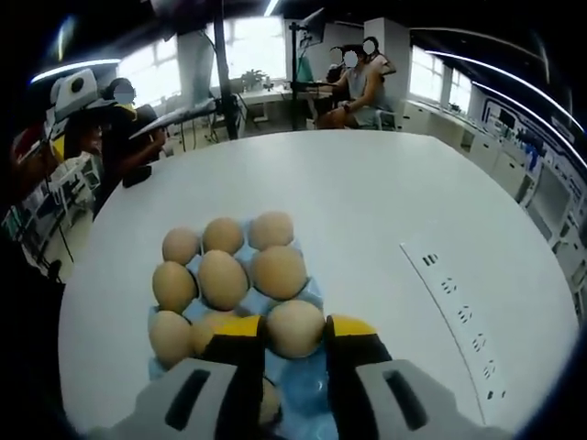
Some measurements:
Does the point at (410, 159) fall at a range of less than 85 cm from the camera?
Yes.

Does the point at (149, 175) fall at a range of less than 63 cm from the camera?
Yes.

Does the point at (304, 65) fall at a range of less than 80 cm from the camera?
No.

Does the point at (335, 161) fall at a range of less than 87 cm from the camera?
Yes.

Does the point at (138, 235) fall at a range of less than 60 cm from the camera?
Yes.

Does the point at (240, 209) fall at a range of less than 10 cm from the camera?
No.

